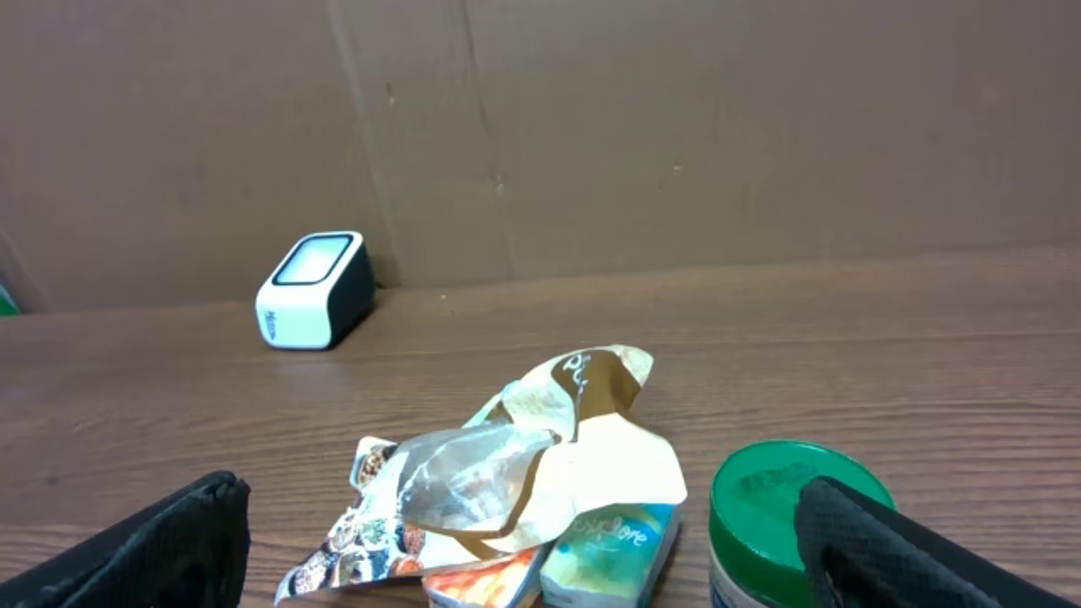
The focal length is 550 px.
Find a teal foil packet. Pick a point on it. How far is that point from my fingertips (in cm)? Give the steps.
Where the fingertips would meet: pixel (534, 503), depth ≈ 9.5 cm
Teal foil packet: pixel (610, 554), depth ≈ 26.3 cm
Ahead = object depth - fingertip depth = 26.3 - 9.5 = 16.8 cm
Right of the fingertips ≈ 3.6 cm
Down from the fingertips ≈ 8.7 cm
Straight-line distance = √(ahead² + right² + down²) = √(16.8² + 3.6² + 8.7²) = 19.3 cm
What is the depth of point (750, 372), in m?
0.421
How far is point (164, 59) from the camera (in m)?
0.610
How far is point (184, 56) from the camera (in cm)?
60.3
